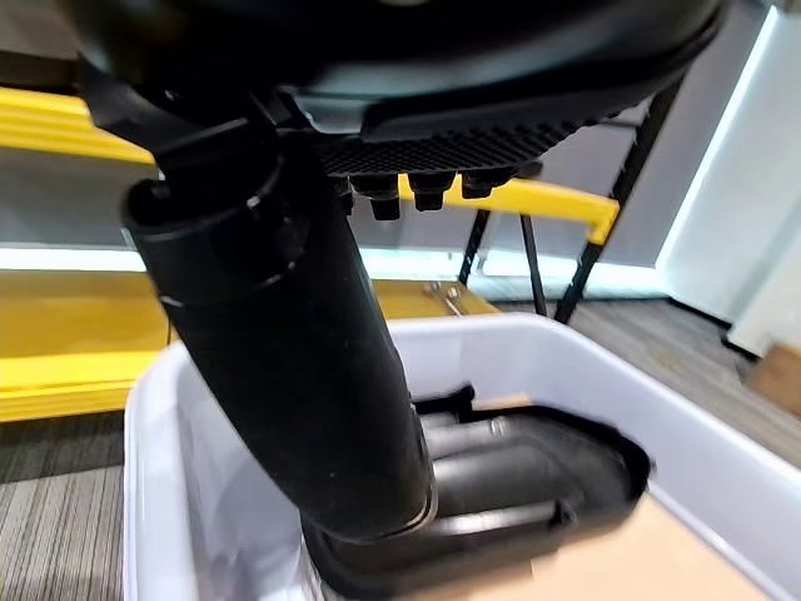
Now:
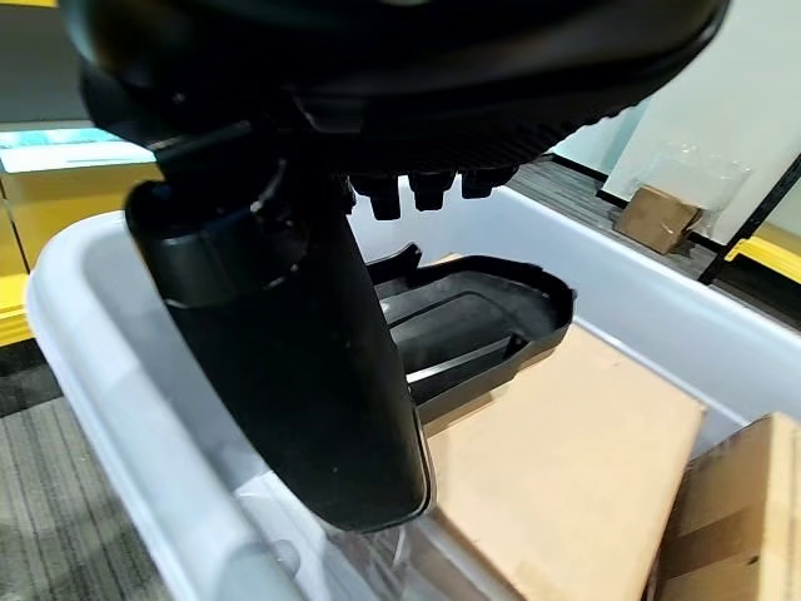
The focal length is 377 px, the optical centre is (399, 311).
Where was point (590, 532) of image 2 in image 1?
out of view
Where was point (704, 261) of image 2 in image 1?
out of view
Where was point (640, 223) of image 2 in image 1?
[774, 382]
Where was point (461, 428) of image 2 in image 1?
[487, 597]
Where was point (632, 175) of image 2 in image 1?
[764, 327]
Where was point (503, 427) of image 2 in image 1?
out of view
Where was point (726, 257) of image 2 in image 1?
out of view
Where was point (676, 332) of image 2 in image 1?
[783, 537]
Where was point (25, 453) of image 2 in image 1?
[109, 505]
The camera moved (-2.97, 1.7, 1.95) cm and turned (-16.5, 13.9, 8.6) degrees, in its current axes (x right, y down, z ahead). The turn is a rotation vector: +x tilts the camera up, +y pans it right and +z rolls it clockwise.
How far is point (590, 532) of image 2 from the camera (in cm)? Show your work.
Match in image 1: out of view, so can't triangulate
Estimated depth ≈ 21.5 cm
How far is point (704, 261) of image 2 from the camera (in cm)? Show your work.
Match in image 1: out of view, so can't triangulate
Estimated depth ≈ 153.4 cm
